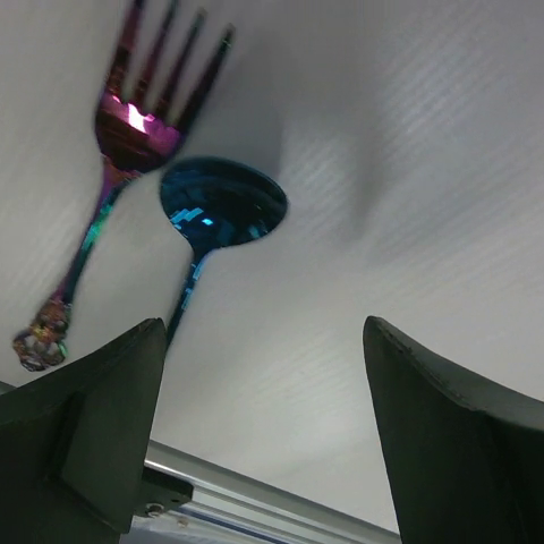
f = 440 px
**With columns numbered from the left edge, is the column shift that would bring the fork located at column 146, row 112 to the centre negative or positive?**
positive

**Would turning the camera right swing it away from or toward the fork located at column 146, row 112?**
away from

